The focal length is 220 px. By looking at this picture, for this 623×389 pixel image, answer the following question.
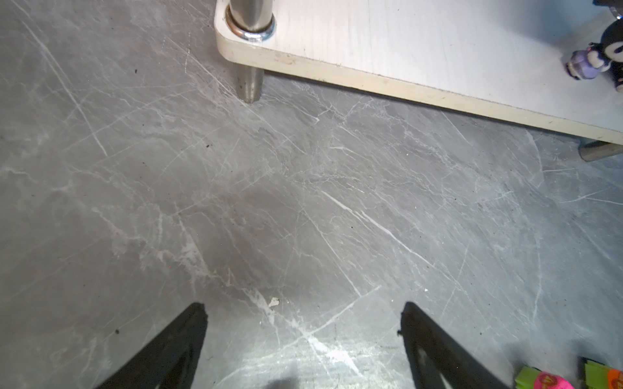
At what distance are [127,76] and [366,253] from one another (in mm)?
239

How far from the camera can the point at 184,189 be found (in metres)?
0.17

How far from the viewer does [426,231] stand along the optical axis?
0.692 ft

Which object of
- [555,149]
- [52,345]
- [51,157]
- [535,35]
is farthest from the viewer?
[555,149]

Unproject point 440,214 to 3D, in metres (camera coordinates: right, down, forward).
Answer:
(0.137, 0.022, 0.220)

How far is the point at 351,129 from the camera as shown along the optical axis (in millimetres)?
217

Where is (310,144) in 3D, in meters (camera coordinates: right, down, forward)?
(0.005, -0.040, 0.201)

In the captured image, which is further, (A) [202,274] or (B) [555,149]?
(B) [555,149]

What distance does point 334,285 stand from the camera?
177 millimetres

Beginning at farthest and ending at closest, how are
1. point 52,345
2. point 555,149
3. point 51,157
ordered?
point 555,149 > point 51,157 > point 52,345

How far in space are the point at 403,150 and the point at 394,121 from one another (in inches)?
1.26

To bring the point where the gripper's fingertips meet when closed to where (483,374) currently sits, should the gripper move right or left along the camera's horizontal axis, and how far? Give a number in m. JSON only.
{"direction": "right", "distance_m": 0.051}

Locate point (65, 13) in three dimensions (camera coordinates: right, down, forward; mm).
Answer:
(-191, -133, 174)

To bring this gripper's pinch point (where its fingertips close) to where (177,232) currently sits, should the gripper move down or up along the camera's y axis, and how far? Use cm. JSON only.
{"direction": "up", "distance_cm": 2.2}

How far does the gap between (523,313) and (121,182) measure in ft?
1.23

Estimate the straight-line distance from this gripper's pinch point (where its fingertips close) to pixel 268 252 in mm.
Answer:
80

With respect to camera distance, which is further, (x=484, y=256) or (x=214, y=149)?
(x=484, y=256)

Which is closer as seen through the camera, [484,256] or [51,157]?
[51,157]

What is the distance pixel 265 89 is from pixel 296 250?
13.9cm

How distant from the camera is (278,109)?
0.20 meters

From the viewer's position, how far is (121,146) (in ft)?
0.53

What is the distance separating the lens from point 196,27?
0.657 ft

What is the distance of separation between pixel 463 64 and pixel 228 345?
0.890 feet

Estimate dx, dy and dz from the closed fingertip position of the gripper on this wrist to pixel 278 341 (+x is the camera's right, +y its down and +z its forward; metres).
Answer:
(-0.019, 0.052, 0.062)

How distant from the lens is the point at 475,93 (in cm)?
17.6

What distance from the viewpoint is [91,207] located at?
0.15 meters

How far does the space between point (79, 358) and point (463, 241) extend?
310 millimetres
